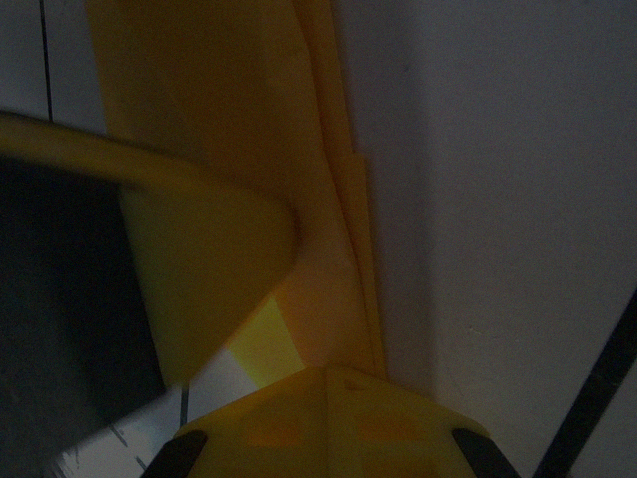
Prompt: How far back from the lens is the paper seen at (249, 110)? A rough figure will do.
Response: 9 centimetres or so.

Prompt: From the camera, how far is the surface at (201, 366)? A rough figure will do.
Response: Looks like 6 centimetres.

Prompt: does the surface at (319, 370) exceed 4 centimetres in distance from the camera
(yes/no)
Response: yes

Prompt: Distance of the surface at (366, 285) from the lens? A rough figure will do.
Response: Estimated at 8 centimetres.

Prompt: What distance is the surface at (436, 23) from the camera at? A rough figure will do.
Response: The camera is 6 centimetres from the surface at (436, 23).

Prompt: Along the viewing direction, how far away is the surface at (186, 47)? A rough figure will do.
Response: Close to 10 centimetres.

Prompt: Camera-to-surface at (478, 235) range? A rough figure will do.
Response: 7 centimetres from the camera.

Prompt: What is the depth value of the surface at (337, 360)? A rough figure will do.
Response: Somewhere near 9 centimetres.

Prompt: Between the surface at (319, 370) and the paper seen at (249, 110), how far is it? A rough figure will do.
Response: ~6 centimetres

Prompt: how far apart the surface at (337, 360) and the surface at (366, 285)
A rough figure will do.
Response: I get 2 centimetres.

